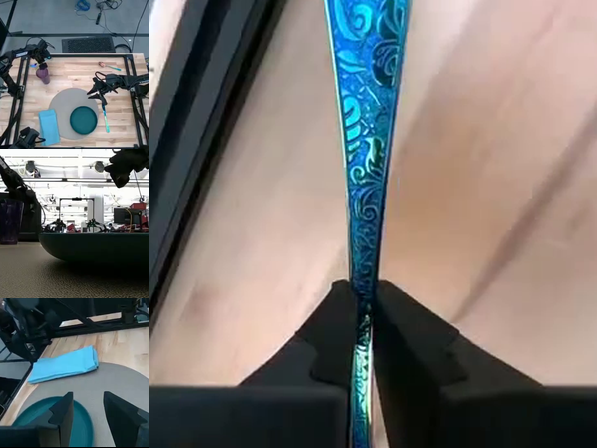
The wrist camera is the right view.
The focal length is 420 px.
- does point column 537, row 255 sit closer to the lens than the blue patterned utensil located at column 362, row 146 does
(Y/N)
- N
- Which one is farther, camera-wise: point column 373, row 358 or point column 496, row 195? Tell me briefly.
- Probably point column 496, row 195.
- I need to know: is point column 514, row 43 nearer the camera than point column 584, row 379 is? (Y/N)
- Y
- What's the camera depth reading for point column 557, row 177? Tell me briefly.
- Roughly 5.2 inches.
- The blue patterned utensil located at column 362, row 146 from point column 514, row 43, distance? Answer in a sentence.
- That's roughly 2.6 inches.
